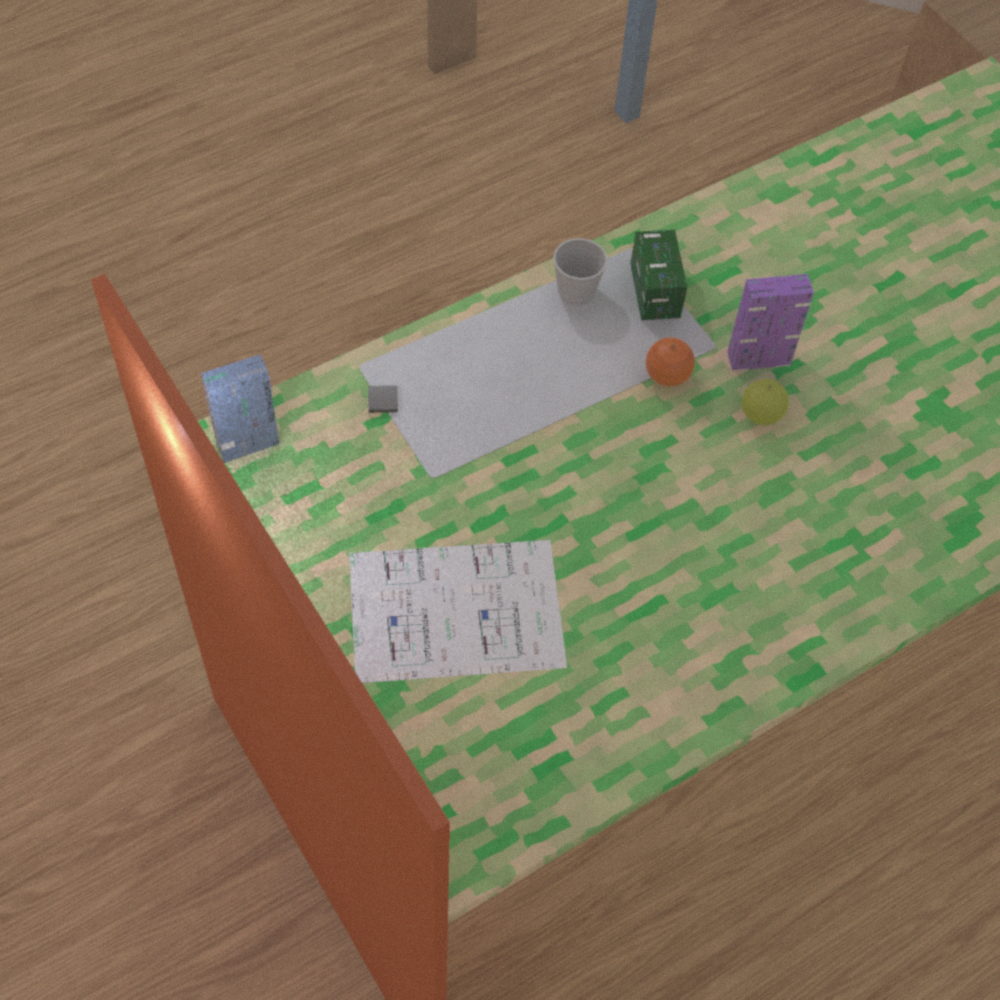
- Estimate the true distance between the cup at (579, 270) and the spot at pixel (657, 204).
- 1.45 meters.
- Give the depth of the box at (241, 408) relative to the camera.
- 2.21 meters.
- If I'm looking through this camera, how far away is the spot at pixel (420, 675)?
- 2.13 meters.
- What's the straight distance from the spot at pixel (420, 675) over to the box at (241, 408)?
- 0.47 meters.
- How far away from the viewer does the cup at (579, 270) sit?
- 2.51 meters.
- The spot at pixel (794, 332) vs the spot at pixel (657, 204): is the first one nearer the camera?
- Yes.
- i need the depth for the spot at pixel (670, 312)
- 2.47 meters.
